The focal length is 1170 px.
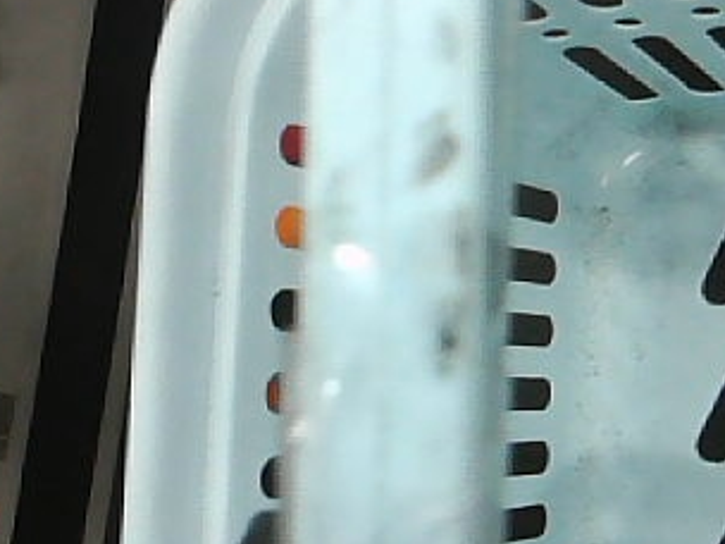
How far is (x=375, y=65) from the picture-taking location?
0.077 m

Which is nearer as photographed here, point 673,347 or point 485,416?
point 485,416

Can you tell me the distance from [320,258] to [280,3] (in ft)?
0.512

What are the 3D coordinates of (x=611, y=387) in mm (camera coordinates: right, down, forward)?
(67, 31, 318)

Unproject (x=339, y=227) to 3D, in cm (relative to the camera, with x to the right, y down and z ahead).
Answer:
(-0.1, -0.3, 7.5)

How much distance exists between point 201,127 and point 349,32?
5.75 inches

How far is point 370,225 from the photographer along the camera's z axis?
75mm

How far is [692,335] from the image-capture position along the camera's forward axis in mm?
307

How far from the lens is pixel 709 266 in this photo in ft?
1.005

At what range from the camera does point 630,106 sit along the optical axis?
30.9 centimetres

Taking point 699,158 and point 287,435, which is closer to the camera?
point 287,435

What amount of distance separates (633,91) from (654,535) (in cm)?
11.4

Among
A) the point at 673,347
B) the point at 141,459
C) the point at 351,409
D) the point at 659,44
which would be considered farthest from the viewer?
the point at 673,347

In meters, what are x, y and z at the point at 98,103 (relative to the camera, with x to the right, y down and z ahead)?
(-0.191, -0.122, 0.861)

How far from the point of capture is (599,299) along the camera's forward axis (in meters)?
0.321

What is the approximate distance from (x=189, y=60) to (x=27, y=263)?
81.2cm

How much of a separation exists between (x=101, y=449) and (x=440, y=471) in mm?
729

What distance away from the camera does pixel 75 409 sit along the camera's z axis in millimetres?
854

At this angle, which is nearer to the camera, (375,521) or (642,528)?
(375,521)

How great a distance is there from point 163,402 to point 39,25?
0.882 metres

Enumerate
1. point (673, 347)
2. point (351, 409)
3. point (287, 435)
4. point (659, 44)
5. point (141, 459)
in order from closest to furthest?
point (351, 409) → point (141, 459) → point (287, 435) → point (659, 44) → point (673, 347)

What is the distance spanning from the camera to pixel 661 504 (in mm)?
308

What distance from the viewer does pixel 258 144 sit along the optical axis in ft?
0.745
